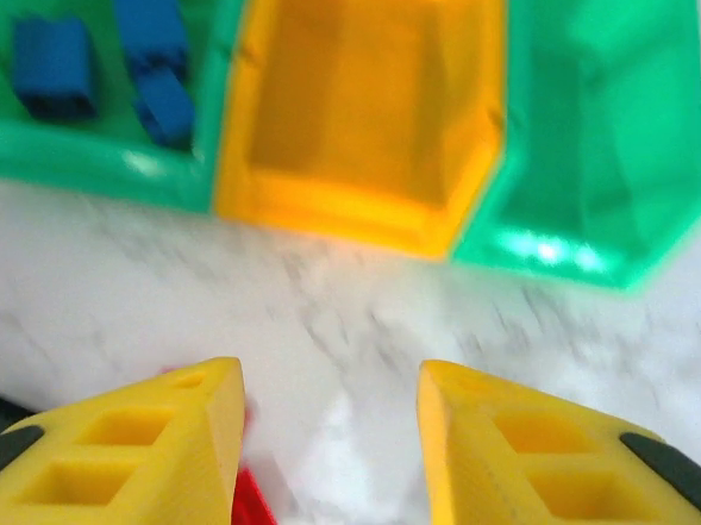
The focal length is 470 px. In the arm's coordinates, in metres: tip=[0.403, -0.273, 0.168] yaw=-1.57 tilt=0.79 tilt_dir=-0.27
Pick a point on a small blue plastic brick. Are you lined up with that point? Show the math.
Small blue plastic brick: pixel (51, 75)
Where the gripper would land, going straight down: (254, 363)
Offset right in the image ≈ -0.104 m
Offset up in the image ≈ 0.129 m
Image right, in the arm's axes = (cos(yaw), sin(yaw)) = (cos(-1.57), sin(-1.57)) = (0.001, -1.000)
Image up, in the arm's axes = (-sin(yaw), cos(yaw)) = (1.000, 0.001)
Move = offset right × image right + offset up × image up = -0.104 × (0.001, -1.000) + 0.129 × (1.000, 0.001) = (0.129, 0.104) m
Goal = tip + move = (0.403, -0.273) + (0.129, 0.104) = (0.532, -0.169) m
Distance to move = √(0.129² + 0.104²) = 0.166 m
Lined up (within 0.02 m)? 0.166 ≥ 0.02, so no
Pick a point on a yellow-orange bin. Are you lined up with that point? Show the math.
Yellow-orange bin: pixel (367, 102)
Where the gripper would land, going straight down: (254, 363)
Offset right in the image ≈ 0.061 m
Offset up in the image ≈ 0.154 m
Image right, in the arm's axes = (cos(yaw), sin(yaw)) = (cos(-1.57), sin(-1.57)) = (0.001, -1.000)
Image up, in the arm's axes = (-sin(yaw), cos(yaw)) = (1.000, 0.001)
Move = offset right × image right + offset up × image up = 0.061 × (0.001, -1.000) + 0.154 × (1.000, 0.001) = (0.154, -0.061) m
Goal = tip + move = (0.403, -0.273) + (0.154, -0.061) = (0.557, -0.334) m
Distance to move = √(0.154² + (-0.061)²) = 0.166 m
Lined up (within 0.02 m)? 0.166 ≥ 0.02, so no
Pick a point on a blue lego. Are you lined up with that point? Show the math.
Blue lego: pixel (146, 7)
Where the gripper would land, going straight down: (254, 363)
Offset right in the image ≈ -0.066 m
Offset up in the image ≈ 0.173 m
Image right, in the arm's axes = (cos(yaw), sin(yaw)) = (cos(-1.57), sin(-1.57)) = (0.001, -1.000)
Image up, in the arm's axes = (-sin(yaw), cos(yaw)) = (1.000, 0.001)
Move = offset right × image right + offset up × image up = -0.066 × (0.001, -1.000) + 0.173 × (1.000, 0.001) = (0.173, 0.066) m
Goal = tip + move = (0.403, -0.273) + (0.173, 0.066) = (0.576, -0.207) m
Distance to move = √(0.173² + 0.066²) = 0.185 m
Lined up (within 0.02 m)? 0.185 ≥ 0.02, so no
